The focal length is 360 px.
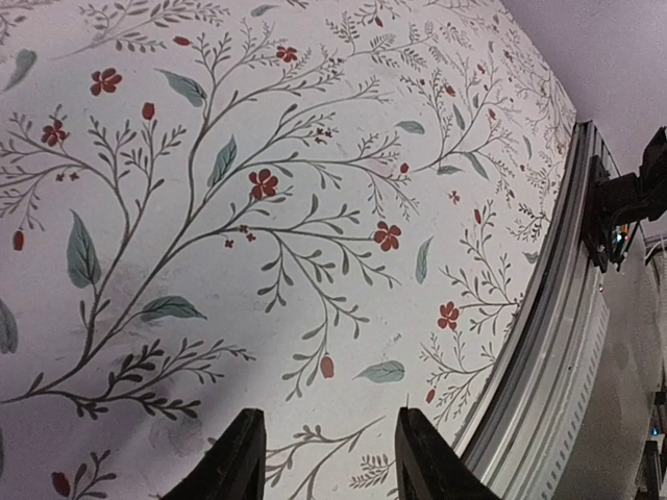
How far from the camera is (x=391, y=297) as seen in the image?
186mm

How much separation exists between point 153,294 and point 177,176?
0.172 ft

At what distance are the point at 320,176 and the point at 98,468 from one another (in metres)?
0.17

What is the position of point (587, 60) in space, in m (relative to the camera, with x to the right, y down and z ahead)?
(0.421, -0.302, 0.422)

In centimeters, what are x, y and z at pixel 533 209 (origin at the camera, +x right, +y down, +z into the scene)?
(18.3, -3.2, 28.4)

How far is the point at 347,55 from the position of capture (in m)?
0.21

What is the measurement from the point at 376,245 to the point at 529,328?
170 millimetres

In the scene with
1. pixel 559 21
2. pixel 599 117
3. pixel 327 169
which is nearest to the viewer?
pixel 327 169

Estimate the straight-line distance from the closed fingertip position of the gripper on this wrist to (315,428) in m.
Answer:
0.07

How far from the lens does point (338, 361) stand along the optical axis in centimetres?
16.3

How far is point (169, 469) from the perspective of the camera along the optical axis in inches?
4.54

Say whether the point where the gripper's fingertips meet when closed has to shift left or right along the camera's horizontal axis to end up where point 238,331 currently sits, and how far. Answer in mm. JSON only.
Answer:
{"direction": "left", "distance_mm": 39}

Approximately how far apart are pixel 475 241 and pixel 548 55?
459 millimetres

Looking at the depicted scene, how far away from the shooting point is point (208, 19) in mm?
169

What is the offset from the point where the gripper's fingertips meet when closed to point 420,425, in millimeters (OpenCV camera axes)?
(23, -6, -13)

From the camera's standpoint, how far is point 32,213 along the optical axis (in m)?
0.11

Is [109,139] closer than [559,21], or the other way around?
[109,139]

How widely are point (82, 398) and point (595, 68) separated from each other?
71.2cm

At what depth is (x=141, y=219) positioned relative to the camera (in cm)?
13.4

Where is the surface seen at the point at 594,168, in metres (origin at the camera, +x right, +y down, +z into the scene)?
(0.377, -0.109, 0.402)

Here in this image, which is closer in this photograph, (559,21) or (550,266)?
(550,266)

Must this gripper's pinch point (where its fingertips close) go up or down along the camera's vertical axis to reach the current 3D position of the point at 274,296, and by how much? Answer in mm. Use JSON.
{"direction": "up", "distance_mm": 29}

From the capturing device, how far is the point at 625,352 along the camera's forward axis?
1.198 ft

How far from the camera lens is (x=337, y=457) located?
15.1 cm

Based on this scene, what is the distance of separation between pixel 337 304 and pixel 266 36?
0.521 ft

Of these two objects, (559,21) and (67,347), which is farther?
(559,21)

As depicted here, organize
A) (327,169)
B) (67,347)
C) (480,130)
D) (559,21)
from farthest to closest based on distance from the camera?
1. (559,21)
2. (480,130)
3. (327,169)
4. (67,347)
